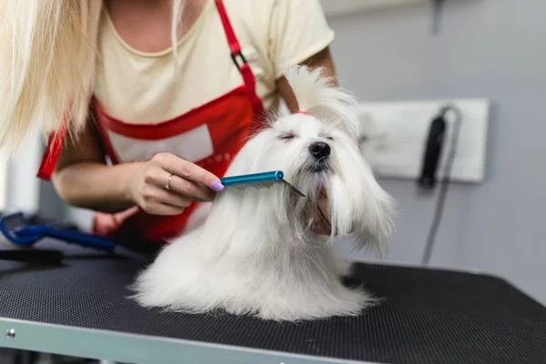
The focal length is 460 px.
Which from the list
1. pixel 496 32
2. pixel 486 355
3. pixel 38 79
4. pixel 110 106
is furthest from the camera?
pixel 496 32

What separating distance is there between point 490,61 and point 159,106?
3.75 ft

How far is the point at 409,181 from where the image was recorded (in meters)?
1.65

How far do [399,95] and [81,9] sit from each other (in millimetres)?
1152

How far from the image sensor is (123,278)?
2.60 feet

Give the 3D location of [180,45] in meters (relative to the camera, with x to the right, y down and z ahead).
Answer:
(-0.17, -0.25, 0.83)

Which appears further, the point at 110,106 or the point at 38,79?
the point at 110,106

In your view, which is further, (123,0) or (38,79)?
(123,0)

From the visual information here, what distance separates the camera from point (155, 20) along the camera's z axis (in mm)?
867

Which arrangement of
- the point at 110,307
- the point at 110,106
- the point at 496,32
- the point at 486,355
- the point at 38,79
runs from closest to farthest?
the point at 486,355 < the point at 110,307 < the point at 38,79 < the point at 110,106 < the point at 496,32

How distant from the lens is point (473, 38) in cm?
152

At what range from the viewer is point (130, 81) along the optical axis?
852 millimetres

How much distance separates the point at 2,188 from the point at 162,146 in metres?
1.47

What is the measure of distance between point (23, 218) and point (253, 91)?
22.8 inches

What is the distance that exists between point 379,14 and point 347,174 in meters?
1.24

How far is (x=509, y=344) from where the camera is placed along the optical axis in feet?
1.86

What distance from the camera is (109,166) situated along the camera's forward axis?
0.91 m

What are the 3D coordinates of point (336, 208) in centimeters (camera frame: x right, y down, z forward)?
(8, 4, 60)

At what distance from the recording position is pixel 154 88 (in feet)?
2.79

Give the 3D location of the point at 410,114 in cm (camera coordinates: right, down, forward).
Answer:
(49, -24, 162)

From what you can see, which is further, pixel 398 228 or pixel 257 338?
pixel 398 228

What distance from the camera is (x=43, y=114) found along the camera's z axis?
79 centimetres

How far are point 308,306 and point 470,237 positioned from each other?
1089mm
